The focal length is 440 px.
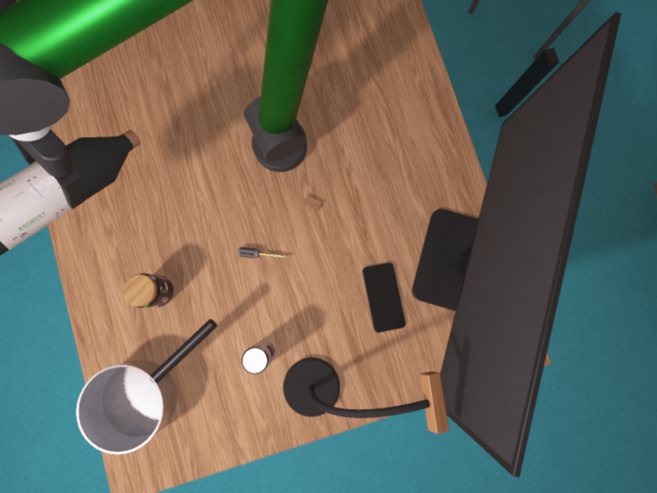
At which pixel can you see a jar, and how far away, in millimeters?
(148, 290), 888 millimeters

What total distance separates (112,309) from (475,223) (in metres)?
0.85

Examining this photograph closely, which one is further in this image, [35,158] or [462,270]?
[462,270]

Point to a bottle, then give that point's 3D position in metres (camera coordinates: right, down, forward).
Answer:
[43, 193], at (-0.440, -0.082, 0.679)

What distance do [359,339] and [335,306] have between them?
0.09 metres

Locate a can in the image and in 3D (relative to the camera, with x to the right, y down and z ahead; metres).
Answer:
(258, 357), at (-0.136, 0.215, 0.852)

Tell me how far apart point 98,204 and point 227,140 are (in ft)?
1.09

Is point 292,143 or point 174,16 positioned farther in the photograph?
point 174,16

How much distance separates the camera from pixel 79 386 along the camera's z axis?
6.156 feet

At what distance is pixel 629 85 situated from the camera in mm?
2075

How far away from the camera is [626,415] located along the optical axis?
74.44 inches

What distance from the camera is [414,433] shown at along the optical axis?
1870 mm

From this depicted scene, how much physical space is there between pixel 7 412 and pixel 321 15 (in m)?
2.11

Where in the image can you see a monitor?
[515,255]

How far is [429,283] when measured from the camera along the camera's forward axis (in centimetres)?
99.8

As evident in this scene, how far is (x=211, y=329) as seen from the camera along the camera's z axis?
87.1 centimetres

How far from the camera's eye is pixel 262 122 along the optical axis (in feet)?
2.83

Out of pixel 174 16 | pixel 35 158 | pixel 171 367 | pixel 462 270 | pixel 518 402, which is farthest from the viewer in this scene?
pixel 174 16

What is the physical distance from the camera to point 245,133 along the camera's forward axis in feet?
3.43

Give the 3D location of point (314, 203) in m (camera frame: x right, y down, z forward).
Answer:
(-0.031, -0.099, 1.016)

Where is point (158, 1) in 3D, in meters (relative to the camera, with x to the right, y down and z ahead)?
(-0.166, -0.241, 0.433)
